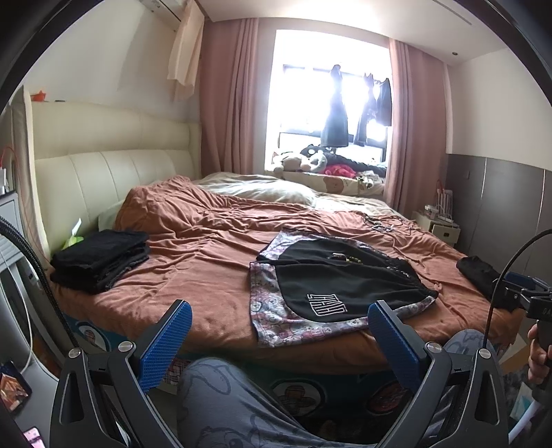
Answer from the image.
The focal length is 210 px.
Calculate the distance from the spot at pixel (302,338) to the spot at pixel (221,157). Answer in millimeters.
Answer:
The distance is about 1806 mm.
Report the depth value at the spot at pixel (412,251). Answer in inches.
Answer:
Approximately 31.8 in.
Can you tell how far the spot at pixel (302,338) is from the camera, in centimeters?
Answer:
I'd estimate 34.7 cm.
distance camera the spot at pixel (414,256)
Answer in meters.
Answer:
It's 0.764 m away.
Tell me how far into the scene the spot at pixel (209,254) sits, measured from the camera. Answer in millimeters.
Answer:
That's 665 mm.
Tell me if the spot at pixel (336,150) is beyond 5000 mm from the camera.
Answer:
no
